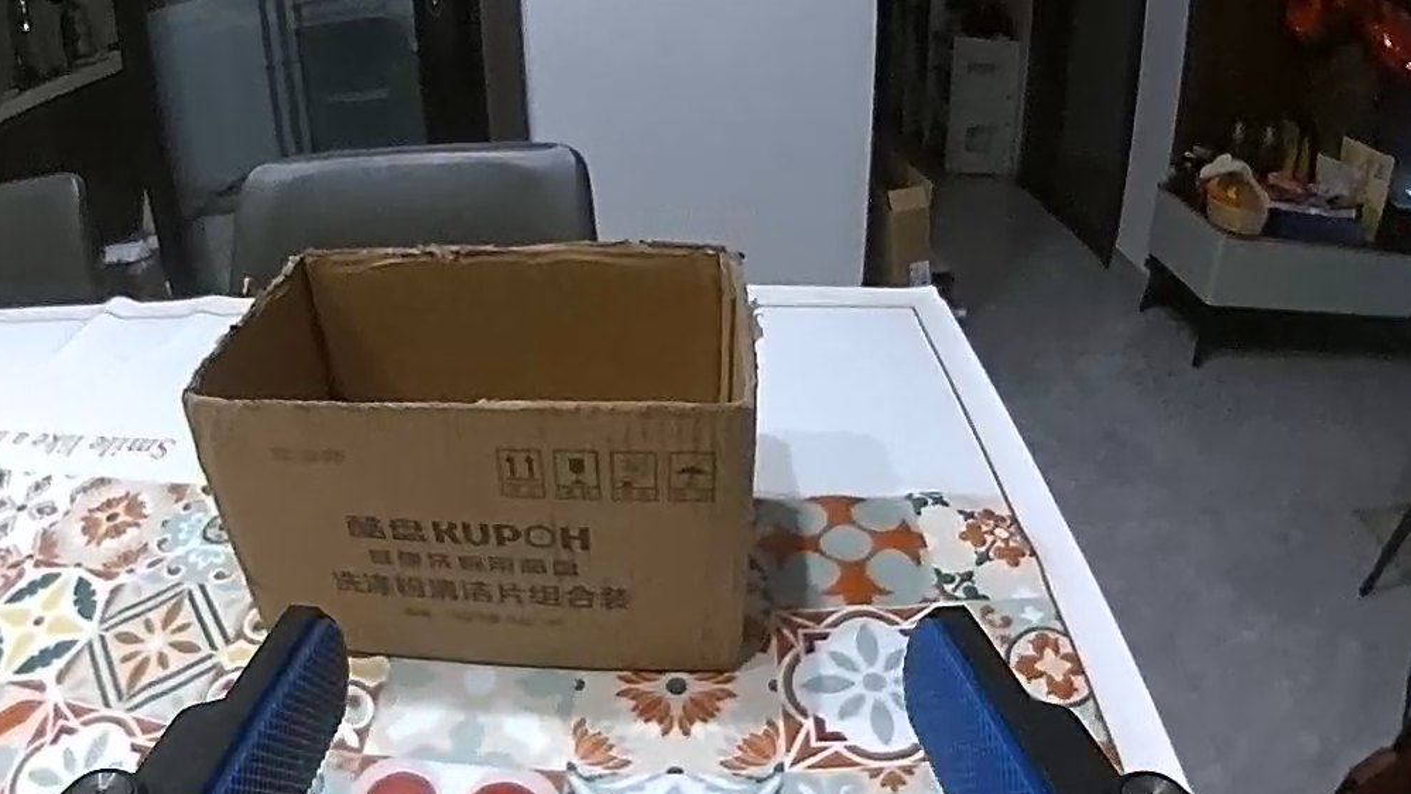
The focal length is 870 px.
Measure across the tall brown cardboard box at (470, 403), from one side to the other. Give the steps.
True size ~ 20.2 cm
Opposite edges: (470, 249), (470, 660)
Size in the image = 660 - 249 = 411 px
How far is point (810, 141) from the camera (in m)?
1.430
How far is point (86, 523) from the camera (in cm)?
48.1
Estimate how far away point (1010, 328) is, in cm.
219.3
